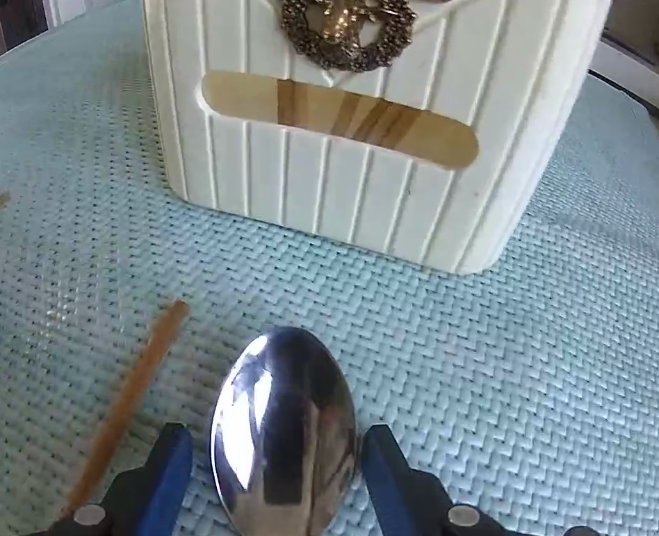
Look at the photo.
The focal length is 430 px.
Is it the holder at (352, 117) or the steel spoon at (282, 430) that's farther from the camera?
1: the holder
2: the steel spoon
1
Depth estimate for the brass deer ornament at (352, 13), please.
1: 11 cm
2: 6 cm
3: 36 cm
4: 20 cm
1
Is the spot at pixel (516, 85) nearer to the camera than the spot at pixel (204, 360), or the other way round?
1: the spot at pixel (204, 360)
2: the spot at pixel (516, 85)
2
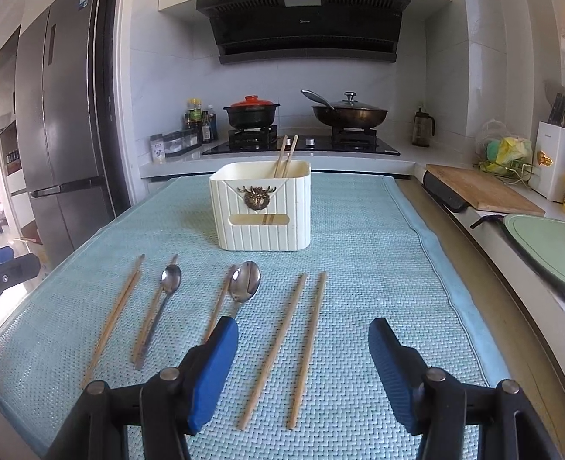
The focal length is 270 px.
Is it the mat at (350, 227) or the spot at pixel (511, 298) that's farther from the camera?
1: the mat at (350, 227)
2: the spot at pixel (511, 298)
1
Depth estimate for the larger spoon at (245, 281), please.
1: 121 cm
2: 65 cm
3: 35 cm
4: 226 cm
3
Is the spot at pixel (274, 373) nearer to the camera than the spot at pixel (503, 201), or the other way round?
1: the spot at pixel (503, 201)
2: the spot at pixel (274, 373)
2
